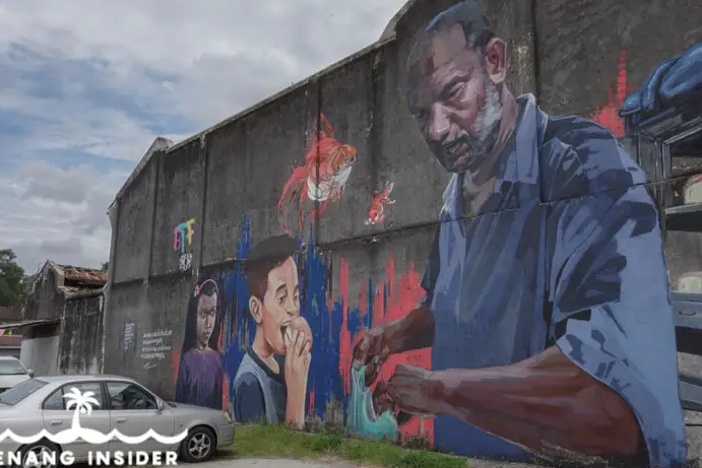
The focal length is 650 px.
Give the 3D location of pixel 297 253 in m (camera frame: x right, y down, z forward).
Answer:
(-1.12, 0.40, 13.61)

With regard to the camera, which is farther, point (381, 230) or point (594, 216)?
point (381, 230)

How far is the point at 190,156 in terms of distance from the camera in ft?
58.3

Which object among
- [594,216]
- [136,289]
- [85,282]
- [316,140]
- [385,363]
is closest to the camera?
[594,216]

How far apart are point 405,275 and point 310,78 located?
533 cm

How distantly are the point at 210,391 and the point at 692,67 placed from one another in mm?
12163

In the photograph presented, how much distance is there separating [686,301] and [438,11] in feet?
20.6

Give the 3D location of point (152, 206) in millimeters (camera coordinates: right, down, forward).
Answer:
(-5764, -800, 18940)

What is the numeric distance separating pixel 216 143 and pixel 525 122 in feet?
30.9

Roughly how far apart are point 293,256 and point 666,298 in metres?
7.82

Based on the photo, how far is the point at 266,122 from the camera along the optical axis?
15095mm

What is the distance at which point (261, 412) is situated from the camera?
1392 centimetres

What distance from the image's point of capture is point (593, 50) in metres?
8.83

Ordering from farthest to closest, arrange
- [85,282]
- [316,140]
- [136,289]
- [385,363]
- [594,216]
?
[85,282], [136,289], [316,140], [385,363], [594,216]

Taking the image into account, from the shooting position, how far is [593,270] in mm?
8432

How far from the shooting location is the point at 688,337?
7403mm

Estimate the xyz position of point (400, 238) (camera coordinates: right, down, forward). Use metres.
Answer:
(0.86, 0.07, 11.24)

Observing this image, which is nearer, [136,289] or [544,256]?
[544,256]

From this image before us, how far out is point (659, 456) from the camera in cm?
755

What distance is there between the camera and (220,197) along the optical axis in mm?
16307

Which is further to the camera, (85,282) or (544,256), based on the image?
(85,282)

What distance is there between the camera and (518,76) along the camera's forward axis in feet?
31.7

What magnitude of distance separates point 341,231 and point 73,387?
5.52 meters
